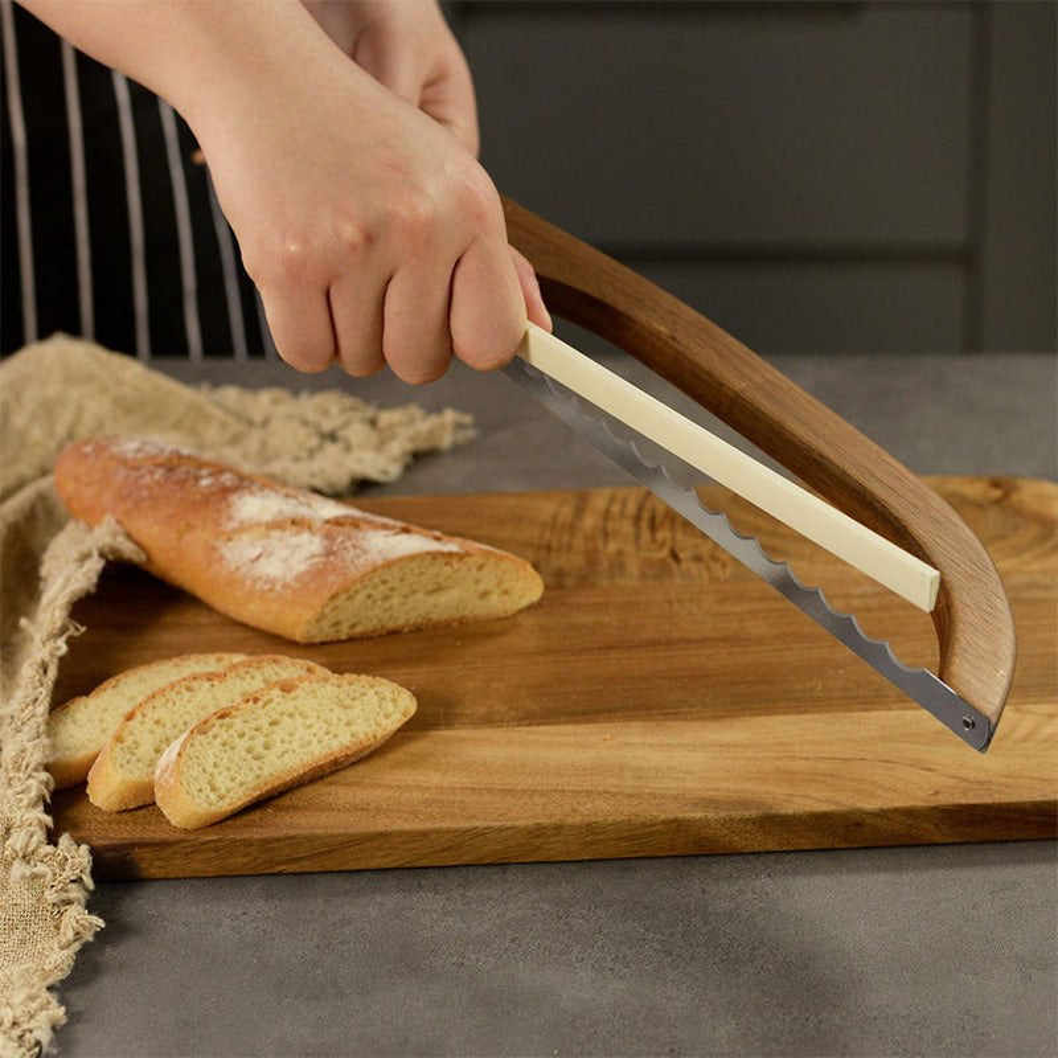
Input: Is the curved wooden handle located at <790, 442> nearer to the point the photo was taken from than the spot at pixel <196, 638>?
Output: yep
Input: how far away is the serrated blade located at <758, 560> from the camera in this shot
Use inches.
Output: 25 inches
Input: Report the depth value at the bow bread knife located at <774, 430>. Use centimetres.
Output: 71 centimetres
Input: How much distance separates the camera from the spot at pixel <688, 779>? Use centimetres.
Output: 68 centimetres
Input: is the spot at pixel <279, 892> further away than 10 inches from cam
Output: yep
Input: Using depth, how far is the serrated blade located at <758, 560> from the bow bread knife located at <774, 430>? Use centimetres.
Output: 8 centimetres
